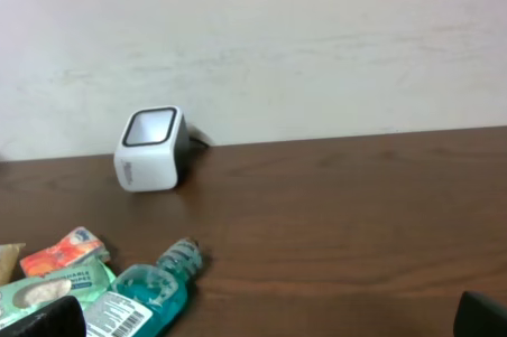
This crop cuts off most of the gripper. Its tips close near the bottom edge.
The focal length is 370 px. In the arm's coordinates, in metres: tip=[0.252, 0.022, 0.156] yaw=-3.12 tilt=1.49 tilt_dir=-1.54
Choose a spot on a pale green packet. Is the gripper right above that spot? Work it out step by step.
Pale green packet: pixel (0, 305)
Going straight down, the gripper lands: below the image
Gap right in the image ~ -0.237 m
Gap up in the image ~ 0.147 m
Image right, in the arm's axes = (cos(yaw), sin(yaw)) = (cos(-3.12), sin(-3.12)) = (-1.000, -0.022)
Image up, in the arm's axes = (-sin(yaw), cos(yaw)) = (0.022, -1.000)
Move = gap right * image right + gap up * image up = -0.237 * (-1.000, -0.022) + 0.147 * (0.022, -1.000) = (0.240, -0.142) m
New position = tip + move = (0.252, 0.022) + (0.240, -0.142) = (0.492, -0.120) m
Length of the move = sqrt(0.240**2 + (-0.142)**2) = 0.279 m
Lined up (within 0.02 m)? 0.279 >= 0.02, so no
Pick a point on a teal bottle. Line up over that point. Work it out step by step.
Teal bottle: pixel (127, 317)
Going straight down, the gripper lands: below the image
Gap right in the image ~ -0.123 m
Gap up in the image ~ 0.127 m
Image right, in the arm's axes = (cos(yaw), sin(yaw)) = (cos(-3.12), sin(-3.12)) = (-1.000, -0.022)
Image up, in the arm's axes = (-sin(yaw), cos(yaw)) = (0.022, -1.000)
Move = gap right * image right + gap up * image up = -0.123 * (-1.000, -0.022) + 0.127 * (0.022, -1.000) = (0.126, -0.124) m
New position = tip + move = (0.252, 0.022) + (0.126, -0.124) = (0.378, -0.102) m
Length of the move = sqrt(0.126**2 + (-0.124)**2) = 0.177 m
Already lined up (within 0.02 m)? 0.177 >= 0.02, so no
